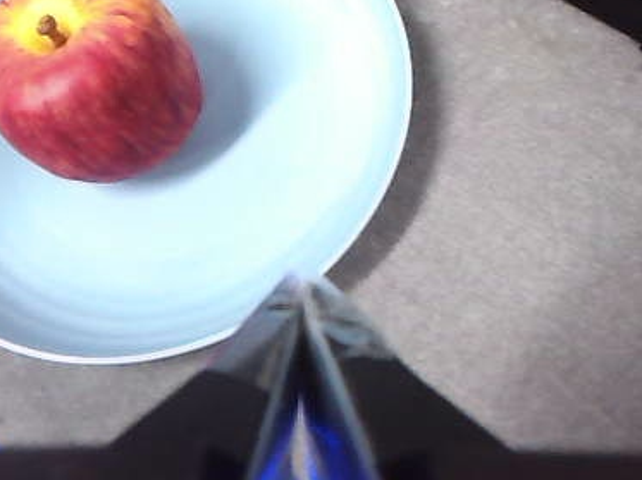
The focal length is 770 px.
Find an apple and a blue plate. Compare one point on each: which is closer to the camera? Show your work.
Apple: at (80, 61), depth ≈ 23.9 cm
Blue plate: at (145, 267), depth ≈ 27.7 cm
Comparison: 23.9 < 27.7
Closer: apple
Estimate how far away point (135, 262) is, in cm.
27.9
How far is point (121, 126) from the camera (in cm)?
24.8
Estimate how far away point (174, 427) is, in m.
0.083
